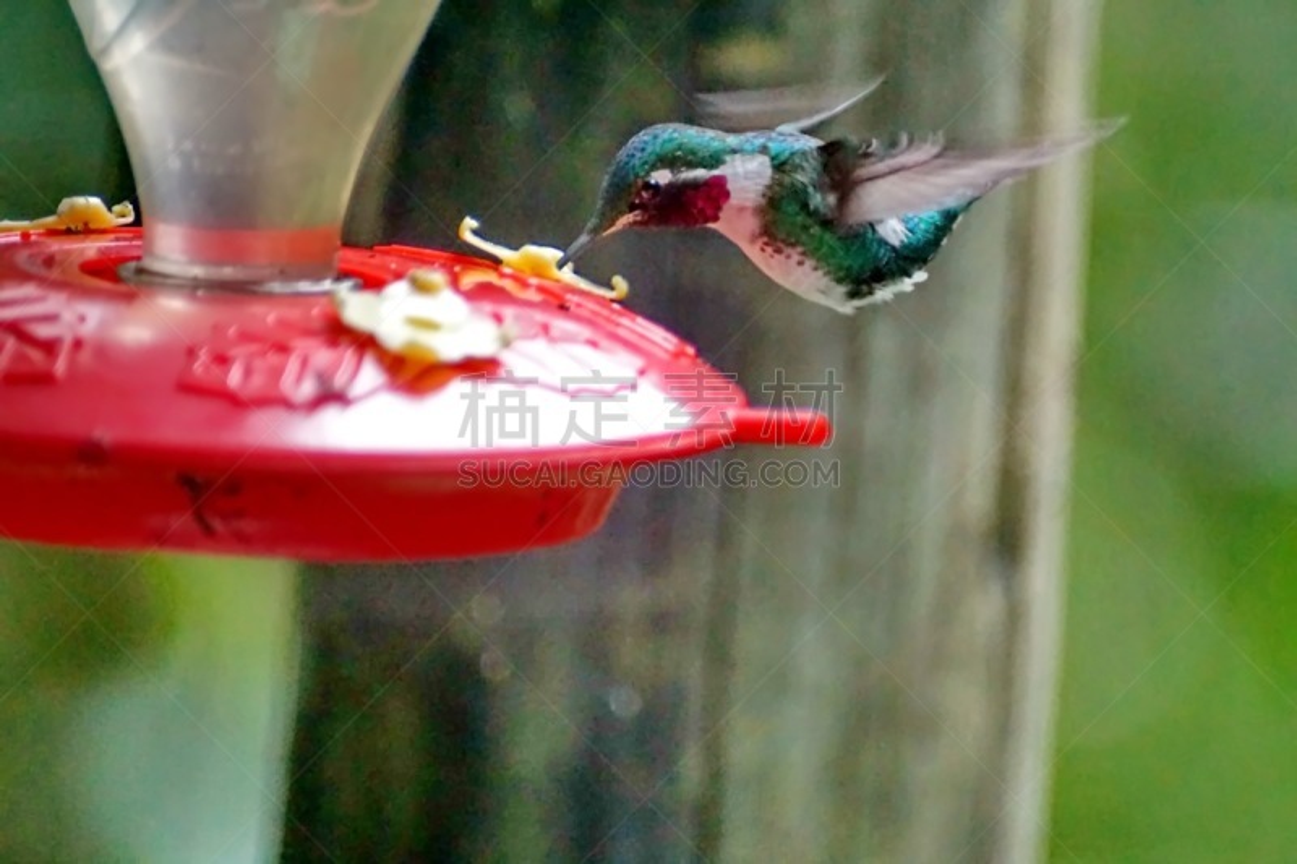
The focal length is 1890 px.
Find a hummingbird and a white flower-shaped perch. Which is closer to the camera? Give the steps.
Hummingbird: at (813, 196), depth ~ 36.9 cm
White flower-shaped perch: at (422, 320), depth ~ 27.4 cm
Depths: 27.4 < 36.9
Closer: white flower-shaped perch
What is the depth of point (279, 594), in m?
0.452
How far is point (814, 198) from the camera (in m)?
0.370
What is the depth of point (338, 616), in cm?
44.9
